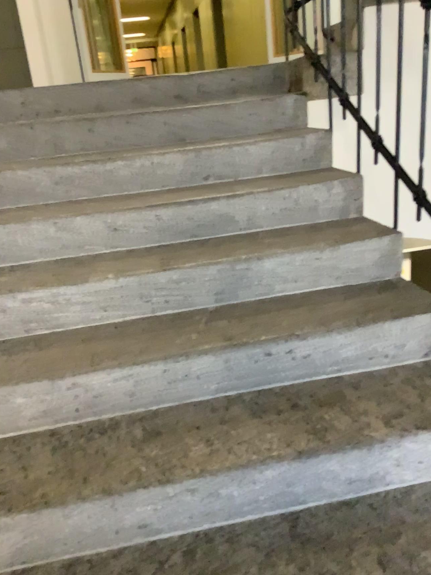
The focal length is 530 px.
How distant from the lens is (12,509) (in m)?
1.14

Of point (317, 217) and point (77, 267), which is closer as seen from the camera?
point (77, 267)

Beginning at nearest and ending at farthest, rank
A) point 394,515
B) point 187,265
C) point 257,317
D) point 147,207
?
point 394,515, point 257,317, point 187,265, point 147,207

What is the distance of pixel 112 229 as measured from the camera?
1858 mm

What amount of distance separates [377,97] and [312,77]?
334 millimetres

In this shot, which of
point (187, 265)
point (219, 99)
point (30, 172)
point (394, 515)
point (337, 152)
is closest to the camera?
point (394, 515)

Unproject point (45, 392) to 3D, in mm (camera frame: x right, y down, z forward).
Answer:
(-443, 273, 1369)

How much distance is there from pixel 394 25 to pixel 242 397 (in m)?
1.88

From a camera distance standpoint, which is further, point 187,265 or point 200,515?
point 187,265

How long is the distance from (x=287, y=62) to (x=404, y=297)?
4.83 feet

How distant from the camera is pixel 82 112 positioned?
96.4 inches

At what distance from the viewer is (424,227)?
2350 mm

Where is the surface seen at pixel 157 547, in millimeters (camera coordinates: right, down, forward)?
(-129, 579, 1173)

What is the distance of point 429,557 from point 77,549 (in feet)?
2.48

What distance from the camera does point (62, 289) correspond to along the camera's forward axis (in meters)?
1.59

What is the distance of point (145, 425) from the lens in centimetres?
136

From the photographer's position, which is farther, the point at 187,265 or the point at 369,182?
the point at 369,182

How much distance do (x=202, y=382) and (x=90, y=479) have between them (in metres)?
0.40

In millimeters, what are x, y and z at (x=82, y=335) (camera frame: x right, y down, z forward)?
(-394, 141, 1561)

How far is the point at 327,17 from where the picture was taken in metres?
2.22

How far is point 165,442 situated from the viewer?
1281 millimetres

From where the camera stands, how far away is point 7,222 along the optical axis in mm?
1855

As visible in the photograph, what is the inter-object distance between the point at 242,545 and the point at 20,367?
2.37ft
